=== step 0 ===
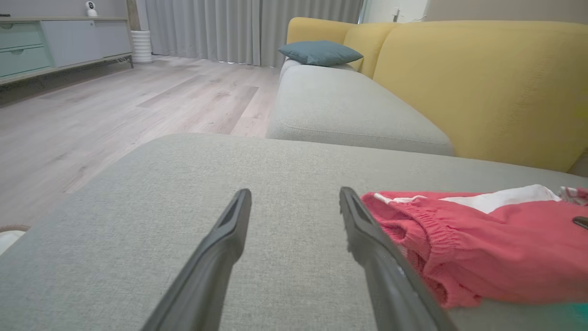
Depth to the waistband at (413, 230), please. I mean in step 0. ~18.4 centimeters
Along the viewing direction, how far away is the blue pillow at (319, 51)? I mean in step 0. ~157.0 centimeters
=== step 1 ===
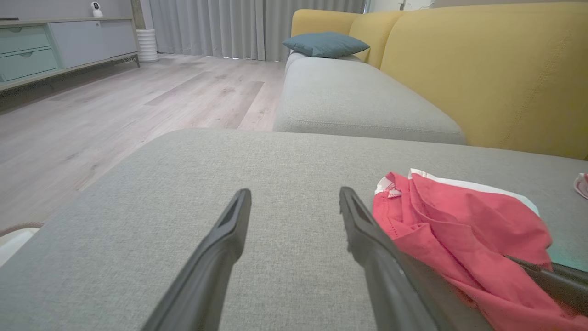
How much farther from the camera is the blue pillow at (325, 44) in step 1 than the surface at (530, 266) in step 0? 136.5 centimeters
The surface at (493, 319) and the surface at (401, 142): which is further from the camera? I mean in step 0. The surface at (401, 142)
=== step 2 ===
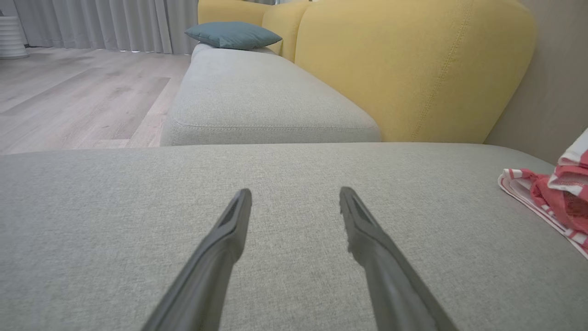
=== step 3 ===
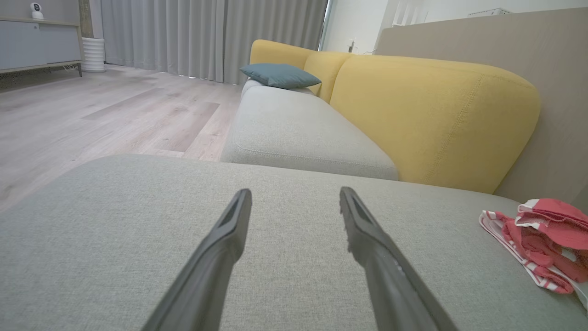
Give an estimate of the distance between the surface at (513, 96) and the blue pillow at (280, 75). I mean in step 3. ~136.3 centimeters
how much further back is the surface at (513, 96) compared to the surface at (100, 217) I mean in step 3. ~31.1 centimeters
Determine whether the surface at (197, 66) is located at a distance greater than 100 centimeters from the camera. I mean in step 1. Yes
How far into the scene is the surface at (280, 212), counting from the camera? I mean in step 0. ~26.6 centimeters
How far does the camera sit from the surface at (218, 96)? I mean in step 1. ~180.8 centimeters
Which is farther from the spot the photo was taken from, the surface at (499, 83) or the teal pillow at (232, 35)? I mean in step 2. The teal pillow at (232, 35)
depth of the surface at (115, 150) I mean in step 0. ~105.1 centimeters
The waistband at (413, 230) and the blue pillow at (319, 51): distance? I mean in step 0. ~166.4 centimeters
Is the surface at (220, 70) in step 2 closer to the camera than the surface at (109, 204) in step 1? No
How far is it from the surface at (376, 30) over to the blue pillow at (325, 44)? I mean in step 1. ~39.8 centimeters
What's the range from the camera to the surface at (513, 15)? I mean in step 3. ~74.5 centimeters
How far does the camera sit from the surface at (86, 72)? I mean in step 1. ~221.6 centimeters
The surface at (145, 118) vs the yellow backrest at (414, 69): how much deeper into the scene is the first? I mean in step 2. ~65.4 centimeters
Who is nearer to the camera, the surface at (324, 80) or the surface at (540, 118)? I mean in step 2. The surface at (540, 118)
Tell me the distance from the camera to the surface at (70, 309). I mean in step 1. ~16.5 centimeters
